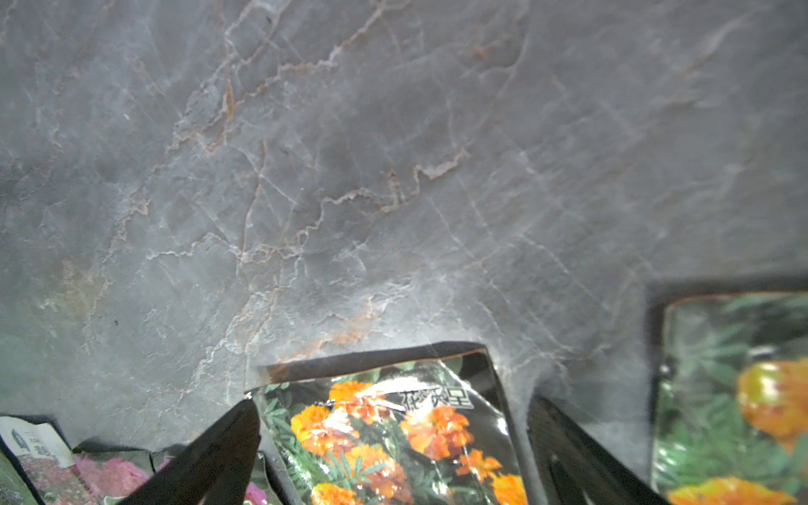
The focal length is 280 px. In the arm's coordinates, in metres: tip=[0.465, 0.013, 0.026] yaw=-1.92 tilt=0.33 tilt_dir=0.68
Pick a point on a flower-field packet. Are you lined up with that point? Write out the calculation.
Flower-field packet: pixel (391, 434)
Spot straight below the gripper: (407, 384)
Error right in the picture ≈ -0.007 m
Error up in the picture ≈ -0.026 m
Picture right, in the arm's axes = (cos(yaw), sin(yaw)) = (cos(-1.92), sin(-1.92)) = (-0.342, -0.940)
Picture up, in the arm's axes = (-sin(yaw), cos(yaw)) = (0.940, -0.342)
Move = error right × picture right + error up × picture up = -0.007 × (-0.342, -0.940) + (-0.026) × (0.940, -0.342) = (-0.022, 0.015) m
Goal = tip + move = (0.465, 0.013) + (-0.022, 0.015) = (0.443, 0.028) m
Distance to move = √((-0.022)² + 0.015²) = 0.027 m
Lined up (within 0.02 m)? 0.027 ≥ 0.02, so no
